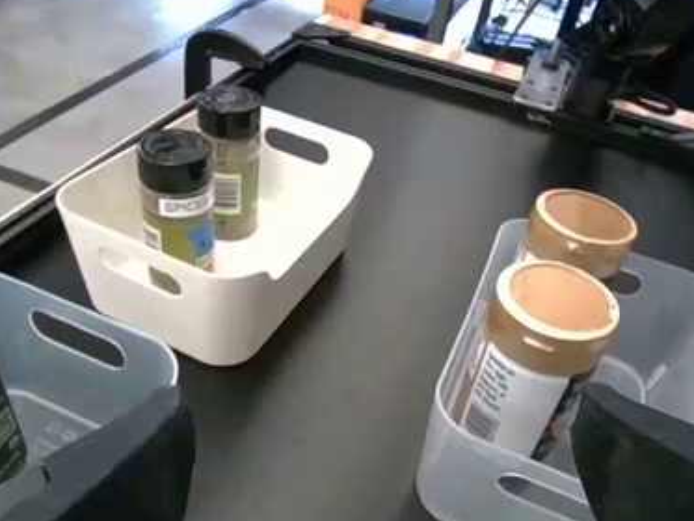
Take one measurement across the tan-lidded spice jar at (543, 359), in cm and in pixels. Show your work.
Real span ≈ 5.2 cm
Opposite edges: (483, 334), (586, 377)
Apparent span = √((586 - 483)² + (377 - 334)²) = 112 px
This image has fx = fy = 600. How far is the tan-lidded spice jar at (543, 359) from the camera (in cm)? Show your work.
Depth = focal length · real span / apparent span = 600 · 5.2 / 112 = 27.9 cm
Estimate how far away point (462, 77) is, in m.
0.790
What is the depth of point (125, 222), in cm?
42.7
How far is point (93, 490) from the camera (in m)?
0.068
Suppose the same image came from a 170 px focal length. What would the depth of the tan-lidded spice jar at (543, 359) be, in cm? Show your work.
Depth = focal length · real span / apparent span = 170 · 5.2 / 112 = 7.9 cm
